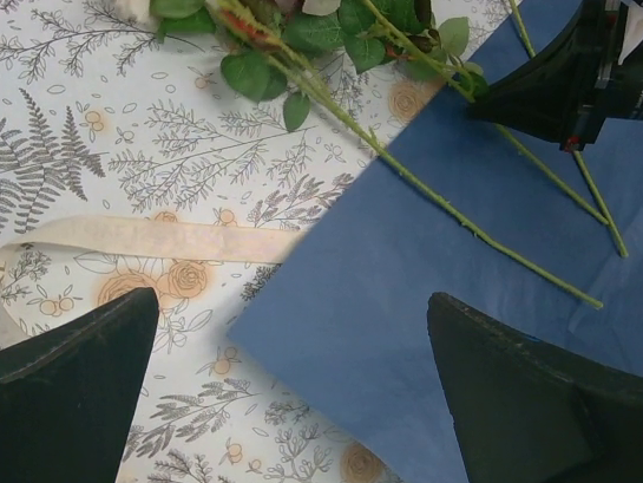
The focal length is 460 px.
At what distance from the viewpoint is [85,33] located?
295 mm

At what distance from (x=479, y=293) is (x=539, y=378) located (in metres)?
0.361

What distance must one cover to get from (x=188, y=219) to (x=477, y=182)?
26.7 cm

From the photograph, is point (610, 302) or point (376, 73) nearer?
point (376, 73)

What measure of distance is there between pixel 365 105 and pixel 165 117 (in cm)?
16.4

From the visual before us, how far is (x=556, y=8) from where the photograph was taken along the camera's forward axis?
499mm

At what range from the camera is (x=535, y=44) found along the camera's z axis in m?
0.482

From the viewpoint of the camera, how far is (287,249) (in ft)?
1.148

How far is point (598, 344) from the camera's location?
490 millimetres

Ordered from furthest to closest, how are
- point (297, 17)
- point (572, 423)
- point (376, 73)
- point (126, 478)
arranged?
point (376, 73)
point (297, 17)
point (126, 478)
point (572, 423)

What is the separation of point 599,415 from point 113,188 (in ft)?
0.971

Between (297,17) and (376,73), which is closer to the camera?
(297,17)

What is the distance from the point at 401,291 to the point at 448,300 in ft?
0.846

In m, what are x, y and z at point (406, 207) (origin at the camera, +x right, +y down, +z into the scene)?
(0.072, -0.029, 0.399)

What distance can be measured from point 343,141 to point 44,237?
229 millimetres

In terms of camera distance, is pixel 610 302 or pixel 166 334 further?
pixel 610 302

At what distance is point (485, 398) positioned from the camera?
10.7cm

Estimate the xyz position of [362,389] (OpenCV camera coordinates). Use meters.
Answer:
(0.029, 0.106, 0.333)

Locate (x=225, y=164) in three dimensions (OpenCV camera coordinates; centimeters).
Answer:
(-6.9, -5.6, 33.2)

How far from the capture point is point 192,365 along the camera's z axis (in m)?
0.314

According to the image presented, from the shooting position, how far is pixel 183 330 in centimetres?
31.2

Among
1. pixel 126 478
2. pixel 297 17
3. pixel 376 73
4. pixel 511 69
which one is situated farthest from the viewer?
pixel 511 69

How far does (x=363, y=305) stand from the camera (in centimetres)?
37.0
